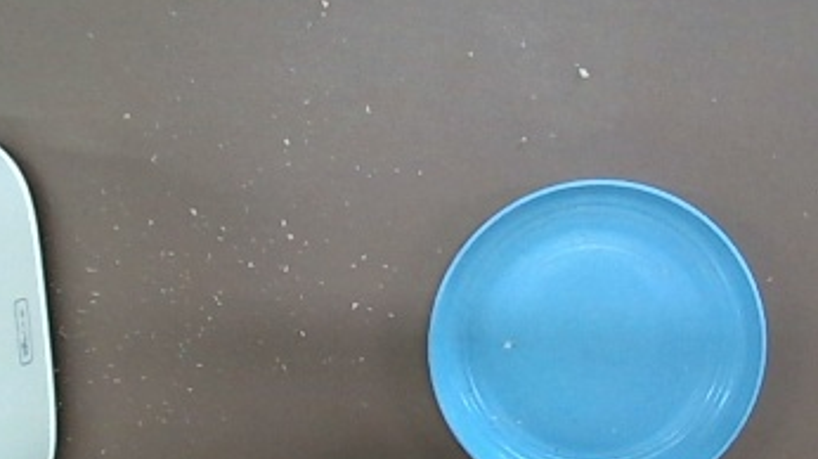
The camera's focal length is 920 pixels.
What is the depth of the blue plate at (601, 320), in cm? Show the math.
Physical size ≈ 19.8 cm
Edge pixels: (429, 344), (764, 344)
Apparent size = 764 - 429 = 335 px
Distance = focal length * physical size / apparent size = 920 * 19.8 / 335 = 54.4 cm
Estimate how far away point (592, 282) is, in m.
0.549
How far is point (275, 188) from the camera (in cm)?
54.6
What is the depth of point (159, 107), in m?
0.538
